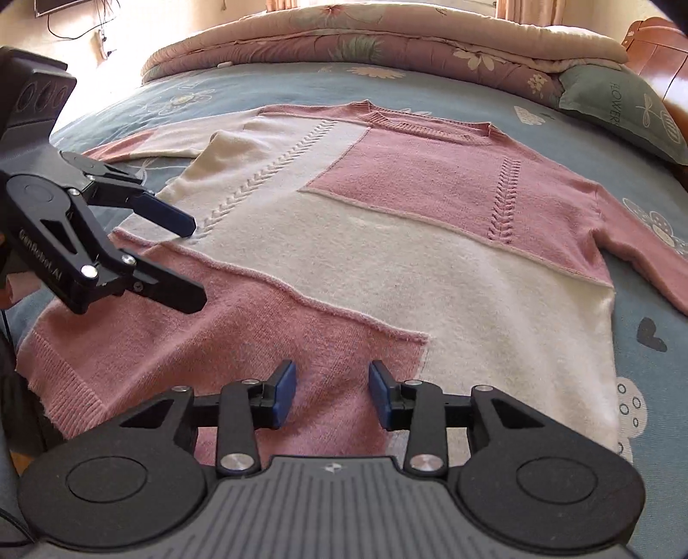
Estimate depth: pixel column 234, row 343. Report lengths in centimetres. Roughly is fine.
roughly 18cm
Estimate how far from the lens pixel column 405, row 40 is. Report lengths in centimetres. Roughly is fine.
roughly 69cm
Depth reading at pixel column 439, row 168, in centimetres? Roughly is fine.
roughly 30cm
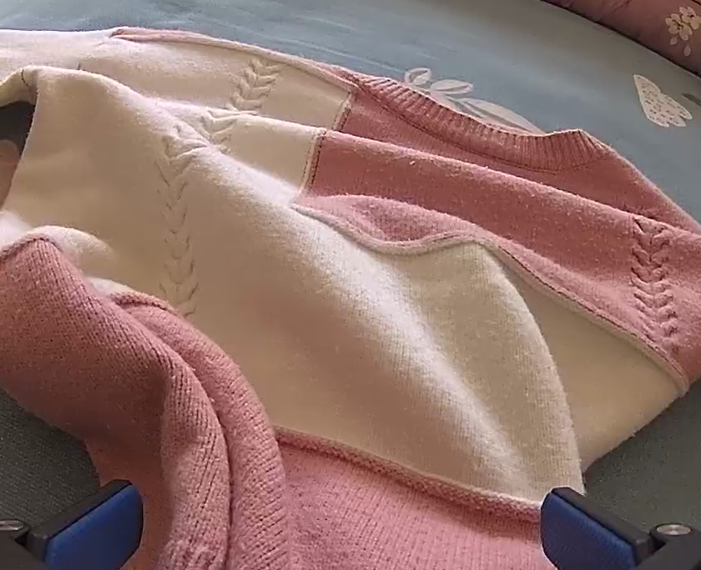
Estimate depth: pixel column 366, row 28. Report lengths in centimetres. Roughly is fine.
roughly 52cm
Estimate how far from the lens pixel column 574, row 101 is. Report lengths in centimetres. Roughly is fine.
roughly 51cm
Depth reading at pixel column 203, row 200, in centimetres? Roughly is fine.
roughly 24cm
